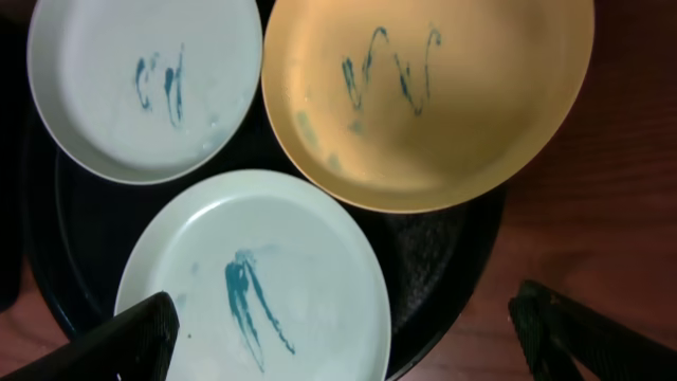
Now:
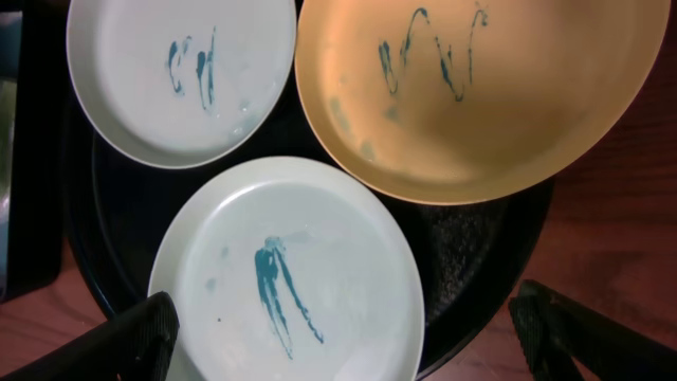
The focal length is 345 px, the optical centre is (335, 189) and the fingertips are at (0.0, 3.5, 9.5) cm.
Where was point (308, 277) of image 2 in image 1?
[278, 289]
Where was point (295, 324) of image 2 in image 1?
[266, 336]
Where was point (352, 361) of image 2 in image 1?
[324, 371]
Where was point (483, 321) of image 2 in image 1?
[447, 324]
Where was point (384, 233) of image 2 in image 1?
[351, 243]
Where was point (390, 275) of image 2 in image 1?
[358, 284]
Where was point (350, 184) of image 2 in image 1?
[318, 196]
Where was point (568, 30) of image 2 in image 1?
[515, 47]
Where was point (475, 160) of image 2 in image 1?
[435, 169]
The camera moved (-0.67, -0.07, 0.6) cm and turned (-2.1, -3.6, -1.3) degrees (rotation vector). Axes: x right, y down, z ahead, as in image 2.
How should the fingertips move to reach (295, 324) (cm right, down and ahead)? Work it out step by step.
Same point in image 1: (266, 336)
Lens distortion: small
Without the rotation = (266, 336) rotated by (2.1, 3.6, 1.3) degrees = (286, 319)
Shift in x = 286 - 295 = -9 px, too small to triangulate
Estimated depth: about 22.2 cm
Right of the camera = (x - centre x) * depth / focal length = (295 - 335) * 22.2 / 345 = -2.6 cm
Down from the camera = (y - centre y) * depth / focal length = (324 - 189) * 22.2 / 345 = 8.7 cm
From the fingertips = (right, down, depth) - fingertips = (-2.6, 8.7, 22.2) - (0.0, 3.5, 9.5) = (-2.6, 5.2, 12.7) cm
Would closing now pinch that exact spot? no
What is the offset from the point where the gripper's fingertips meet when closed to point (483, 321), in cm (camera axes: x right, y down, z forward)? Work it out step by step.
Same point in image 1: (447, 324)
Lens distortion: small, but there's too little parallax to triangulate reliably
Estimated depth: about 18.7 cm
Right of the camera = (x - centre x) * depth / focal length = (483 - 335) * 18.7 / 345 = 8.0 cm
Down from the camera = (y - centre y) * depth / focal length = (321 - 189) * 18.7 / 345 = 7.2 cm
From the fingertips = (right, down, depth) - fingertips = (8.0, 7.2, 18.7) - (0.0, 3.5, 9.5) = (8.0, 3.7, 9.2) cm
Would closing now pinch that exact spot? no
